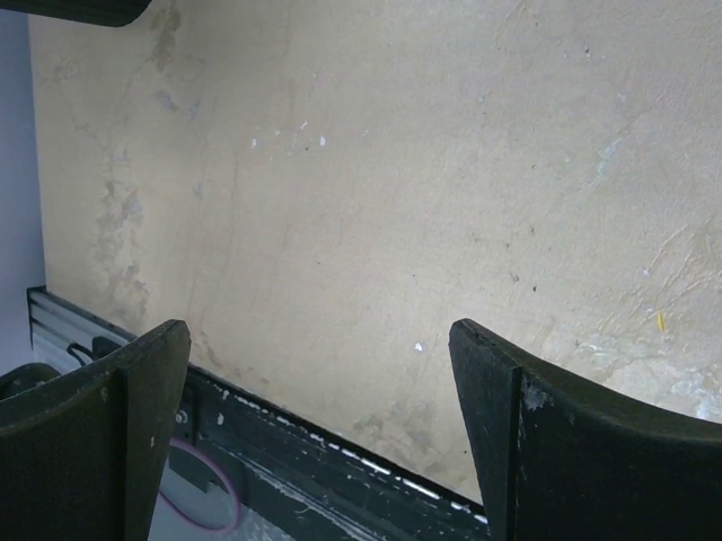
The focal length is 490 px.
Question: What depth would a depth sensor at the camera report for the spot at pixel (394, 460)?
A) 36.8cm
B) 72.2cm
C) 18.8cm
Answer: A) 36.8cm

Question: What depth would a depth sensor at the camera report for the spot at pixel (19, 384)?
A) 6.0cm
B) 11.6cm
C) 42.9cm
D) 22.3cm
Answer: C) 42.9cm

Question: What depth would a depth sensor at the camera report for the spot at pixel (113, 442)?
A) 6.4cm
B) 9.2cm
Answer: B) 9.2cm

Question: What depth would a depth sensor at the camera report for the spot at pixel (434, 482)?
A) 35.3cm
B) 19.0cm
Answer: A) 35.3cm

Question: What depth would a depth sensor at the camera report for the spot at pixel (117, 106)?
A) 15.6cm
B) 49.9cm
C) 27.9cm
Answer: B) 49.9cm

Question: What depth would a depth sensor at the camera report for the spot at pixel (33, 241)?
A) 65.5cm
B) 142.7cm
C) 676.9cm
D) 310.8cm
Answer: A) 65.5cm

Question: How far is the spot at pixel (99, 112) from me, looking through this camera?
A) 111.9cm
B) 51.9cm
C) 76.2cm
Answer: B) 51.9cm

